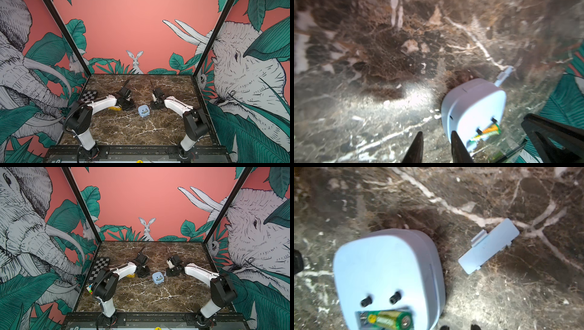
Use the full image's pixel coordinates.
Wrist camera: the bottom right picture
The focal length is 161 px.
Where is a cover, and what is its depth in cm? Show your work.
Position in the image: (488, 245)
Opposite edges: (460, 264), (513, 224)
Apparent size = √((513 − 460)² + (264 − 224)²) = 66 px
True size ≈ 5.8 cm
Distance from the camera = focal length × true size ÷ apparent size = 161 × 5.8 ÷ 66 = 14.1 cm
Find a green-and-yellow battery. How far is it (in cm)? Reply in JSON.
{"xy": [387, 321], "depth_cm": 12.6}
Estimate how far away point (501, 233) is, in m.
0.137
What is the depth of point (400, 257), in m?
0.123
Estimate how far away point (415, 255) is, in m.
0.121
